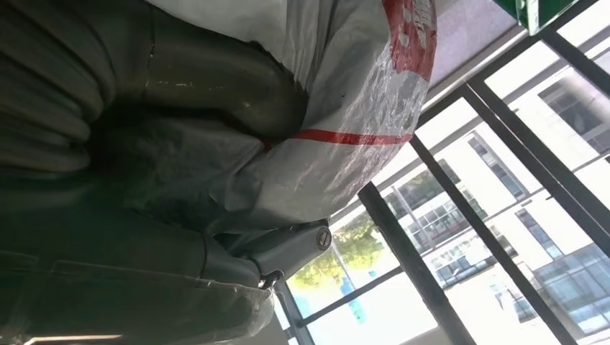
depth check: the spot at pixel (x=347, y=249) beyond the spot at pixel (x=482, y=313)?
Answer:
yes
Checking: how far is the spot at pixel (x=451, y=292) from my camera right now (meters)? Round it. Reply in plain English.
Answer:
Depth: 2.6 metres.
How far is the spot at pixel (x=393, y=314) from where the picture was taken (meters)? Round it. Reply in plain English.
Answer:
The camera is 2.9 metres from the spot at pixel (x=393, y=314).
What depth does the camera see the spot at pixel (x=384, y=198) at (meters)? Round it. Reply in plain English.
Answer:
Depth: 3.0 metres.
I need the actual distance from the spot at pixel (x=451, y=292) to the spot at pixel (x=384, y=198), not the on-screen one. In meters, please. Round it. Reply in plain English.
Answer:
Roughly 1.0 metres in a straight line.
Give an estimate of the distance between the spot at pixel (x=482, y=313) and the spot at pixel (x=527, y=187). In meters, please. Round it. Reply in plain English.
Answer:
It's about 1.1 metres.
